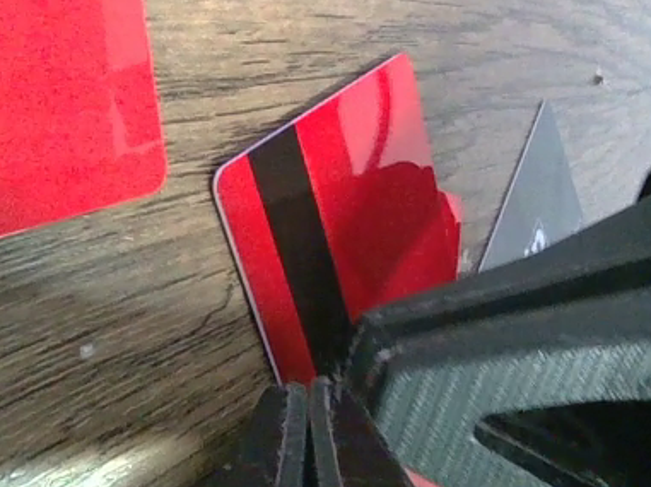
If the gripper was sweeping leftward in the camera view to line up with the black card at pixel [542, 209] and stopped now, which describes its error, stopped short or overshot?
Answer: overshot
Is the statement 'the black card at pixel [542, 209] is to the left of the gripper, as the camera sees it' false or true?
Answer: false
